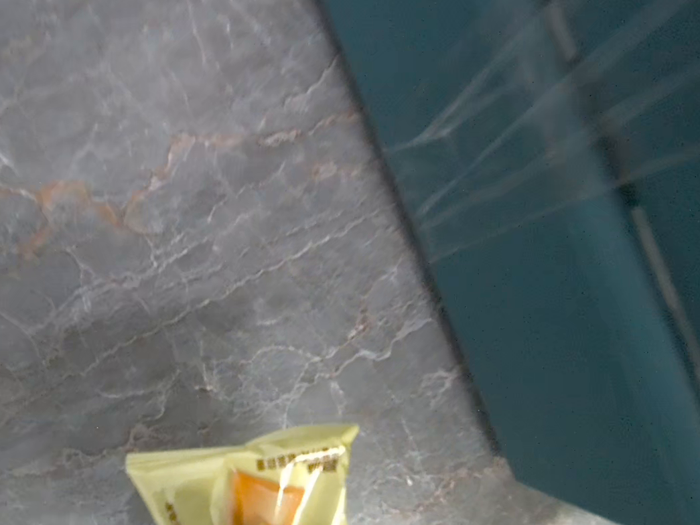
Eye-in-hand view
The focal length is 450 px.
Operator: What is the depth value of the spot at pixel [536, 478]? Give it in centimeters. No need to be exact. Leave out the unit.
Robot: 16
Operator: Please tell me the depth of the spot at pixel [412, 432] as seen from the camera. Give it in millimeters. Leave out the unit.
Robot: 169
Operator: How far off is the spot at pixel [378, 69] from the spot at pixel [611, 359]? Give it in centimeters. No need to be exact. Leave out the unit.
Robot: 10
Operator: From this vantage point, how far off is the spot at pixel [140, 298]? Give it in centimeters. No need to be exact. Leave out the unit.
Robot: 14
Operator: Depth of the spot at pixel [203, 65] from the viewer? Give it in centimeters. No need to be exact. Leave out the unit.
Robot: 16
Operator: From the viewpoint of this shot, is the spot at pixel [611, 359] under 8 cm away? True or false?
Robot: false
